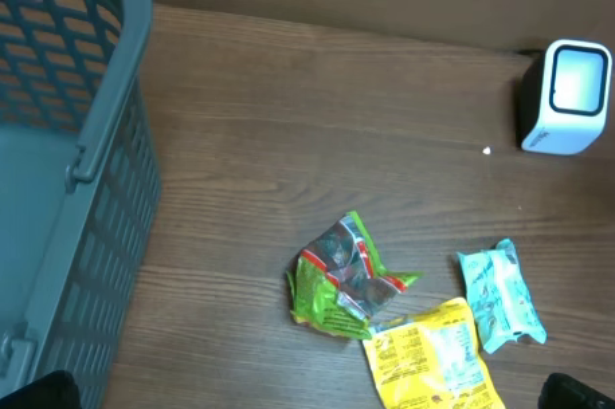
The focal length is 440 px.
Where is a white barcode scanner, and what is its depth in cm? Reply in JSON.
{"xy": [564, 87], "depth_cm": 54.7}
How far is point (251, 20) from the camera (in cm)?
62.0
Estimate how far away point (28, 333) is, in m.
0.220
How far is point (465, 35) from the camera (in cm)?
62.5
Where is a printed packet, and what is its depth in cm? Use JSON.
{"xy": [344, 286], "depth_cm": 47.3}
